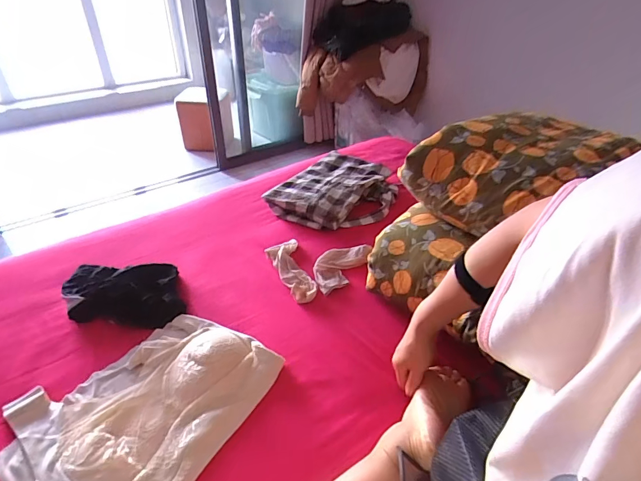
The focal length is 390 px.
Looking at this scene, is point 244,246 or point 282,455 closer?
point 282,455

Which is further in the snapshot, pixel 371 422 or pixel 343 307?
pixel 343 307

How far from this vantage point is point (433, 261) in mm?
620

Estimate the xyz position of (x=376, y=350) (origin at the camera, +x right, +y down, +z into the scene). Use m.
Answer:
(0.091, 0.178, 0.634)

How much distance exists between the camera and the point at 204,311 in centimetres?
70.3

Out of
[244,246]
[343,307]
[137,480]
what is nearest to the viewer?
[137,480]

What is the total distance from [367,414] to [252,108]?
2.09 meters

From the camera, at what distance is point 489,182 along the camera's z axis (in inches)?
22.59

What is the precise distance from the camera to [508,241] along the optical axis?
1.385 feet

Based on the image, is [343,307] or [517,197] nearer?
[517,197]

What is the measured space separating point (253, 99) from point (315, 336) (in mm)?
1907

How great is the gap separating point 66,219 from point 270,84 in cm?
129.6

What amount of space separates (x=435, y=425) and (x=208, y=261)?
1.726 feet

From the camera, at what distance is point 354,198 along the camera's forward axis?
3.038 ft

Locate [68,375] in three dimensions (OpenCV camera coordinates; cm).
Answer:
(-38.6, 20.7, 60.1)

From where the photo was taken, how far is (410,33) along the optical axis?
6.582 feet

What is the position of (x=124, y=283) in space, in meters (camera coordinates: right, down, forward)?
(-0.350, 0.077, 0.699)

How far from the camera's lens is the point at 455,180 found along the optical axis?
60.7 centimetres

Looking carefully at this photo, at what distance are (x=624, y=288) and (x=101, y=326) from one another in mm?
719

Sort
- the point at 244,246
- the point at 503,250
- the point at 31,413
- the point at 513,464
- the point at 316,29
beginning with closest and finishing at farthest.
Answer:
the point at 513,464 < the point at 503,250 < the point at 31,413 < the point at 244,246 < the point at 316,29

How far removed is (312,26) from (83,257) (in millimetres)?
1746

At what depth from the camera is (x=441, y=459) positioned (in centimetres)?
40.5

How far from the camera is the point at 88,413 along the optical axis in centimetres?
53.9
